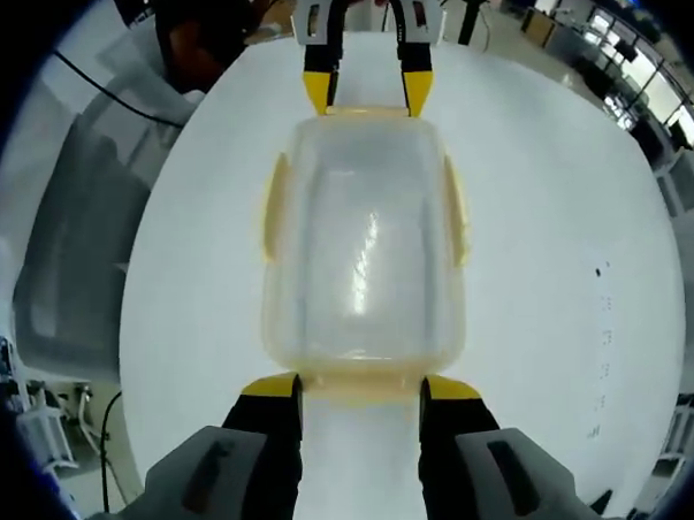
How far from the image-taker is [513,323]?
0.566 feet

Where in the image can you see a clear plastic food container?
[361, 249]

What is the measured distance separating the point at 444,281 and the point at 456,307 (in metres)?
0.023

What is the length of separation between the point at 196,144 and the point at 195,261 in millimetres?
177

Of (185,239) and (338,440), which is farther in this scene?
(185,239)

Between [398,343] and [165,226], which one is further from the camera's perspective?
[165,226]

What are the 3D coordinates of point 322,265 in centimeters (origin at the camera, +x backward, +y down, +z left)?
(-18.3, 0.4, 1.8)

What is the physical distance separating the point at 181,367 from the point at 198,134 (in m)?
0.300

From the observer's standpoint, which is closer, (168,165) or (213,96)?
(168,165)

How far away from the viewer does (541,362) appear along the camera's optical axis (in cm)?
15.8

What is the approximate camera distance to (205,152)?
0.252 metres

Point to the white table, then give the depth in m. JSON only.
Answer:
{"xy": [542, 368], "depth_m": 0.156}

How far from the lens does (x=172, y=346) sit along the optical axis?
18.5 centimetres

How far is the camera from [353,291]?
6.85 inches

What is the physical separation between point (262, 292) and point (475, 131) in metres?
0.293

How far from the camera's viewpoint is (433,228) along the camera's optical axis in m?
0.190

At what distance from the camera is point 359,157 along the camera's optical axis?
0.661ft

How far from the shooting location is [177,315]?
193mm

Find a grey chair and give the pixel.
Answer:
(71, 254)

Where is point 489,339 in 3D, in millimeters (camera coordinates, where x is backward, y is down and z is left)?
(-171, 66, -119)
